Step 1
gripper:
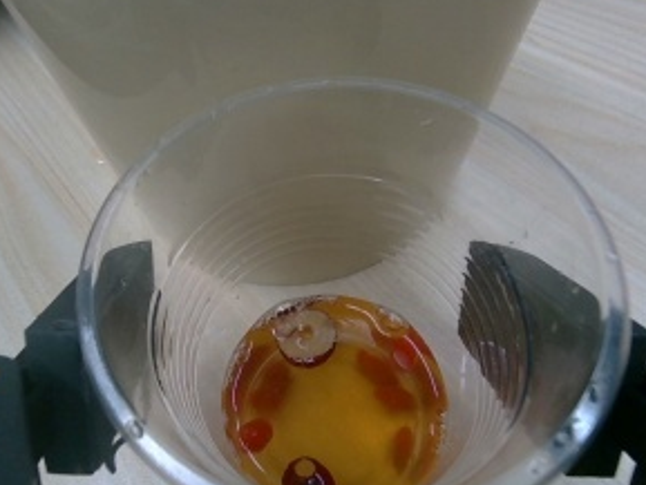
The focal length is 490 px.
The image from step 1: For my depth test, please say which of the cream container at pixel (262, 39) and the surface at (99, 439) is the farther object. Checking the cream container at pixel (262, 39) against the surface at (99, 439), the farther from the camera turns out to be the cream container at pixel (262, 39).
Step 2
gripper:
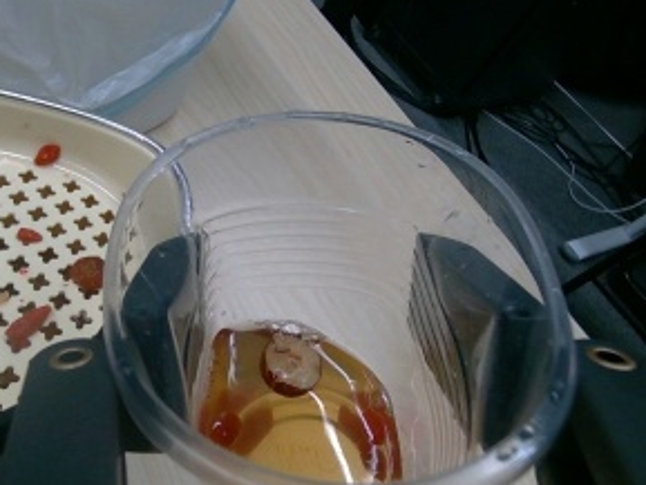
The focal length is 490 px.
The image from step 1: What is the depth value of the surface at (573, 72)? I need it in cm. The surface at (573, 72) appears at a camera distance of 23.1 cm.
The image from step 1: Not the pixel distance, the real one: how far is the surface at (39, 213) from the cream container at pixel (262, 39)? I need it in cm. Taking depth into account, the surface at (39, 213) and the cream container at pixel (262, 39) are 14.7 cm apart.
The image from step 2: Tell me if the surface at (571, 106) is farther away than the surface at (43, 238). yes
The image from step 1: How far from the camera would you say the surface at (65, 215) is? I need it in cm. From where the picture was taken, the surface at (65, 215) is about 18.9 cm away.
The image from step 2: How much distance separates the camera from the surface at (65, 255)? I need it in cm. The estimated depth of the surface at (65, 255) from the camera is 18.5 cm.
